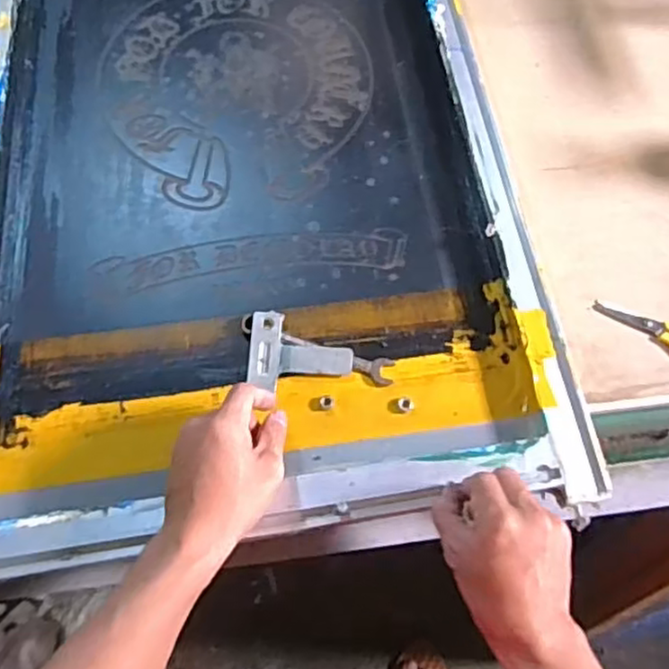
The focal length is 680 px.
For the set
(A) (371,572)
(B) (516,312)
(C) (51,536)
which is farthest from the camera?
(A) (371,572)

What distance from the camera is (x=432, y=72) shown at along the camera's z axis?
71.7 cm

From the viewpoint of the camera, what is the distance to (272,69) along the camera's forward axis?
2.428 ft

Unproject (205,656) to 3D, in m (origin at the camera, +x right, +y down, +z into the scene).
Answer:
(-0.233, 0.585, 1.367)

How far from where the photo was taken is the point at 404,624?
1.413 meters

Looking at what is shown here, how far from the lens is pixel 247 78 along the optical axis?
73.5cm

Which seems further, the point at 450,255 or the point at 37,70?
the point at 37,70

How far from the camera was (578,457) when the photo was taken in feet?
1.839

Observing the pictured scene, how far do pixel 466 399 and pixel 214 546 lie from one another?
9.45 inches

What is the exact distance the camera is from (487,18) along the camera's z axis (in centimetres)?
76.1

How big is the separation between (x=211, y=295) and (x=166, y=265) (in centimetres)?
5.3

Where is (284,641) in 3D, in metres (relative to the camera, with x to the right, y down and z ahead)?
(-0.090, 0.580, 1.408)

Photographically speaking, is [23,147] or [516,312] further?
[23,147]

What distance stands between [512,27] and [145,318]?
1.759ft

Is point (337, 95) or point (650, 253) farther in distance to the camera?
point (337, 95)

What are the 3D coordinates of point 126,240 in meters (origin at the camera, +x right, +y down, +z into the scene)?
(-0.197, -0.093, 0.653)

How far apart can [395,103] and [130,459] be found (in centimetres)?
43.9

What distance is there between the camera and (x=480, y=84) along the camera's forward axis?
27.23 inches

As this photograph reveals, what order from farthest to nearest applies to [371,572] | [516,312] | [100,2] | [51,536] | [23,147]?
[371,572] → [100,2] → [23,147] → [516,312] → [51,536]

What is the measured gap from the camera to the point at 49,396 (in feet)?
1.982

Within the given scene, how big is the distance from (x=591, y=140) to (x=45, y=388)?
23.39 inches

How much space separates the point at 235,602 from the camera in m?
1.407

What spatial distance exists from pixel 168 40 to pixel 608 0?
54.2cm
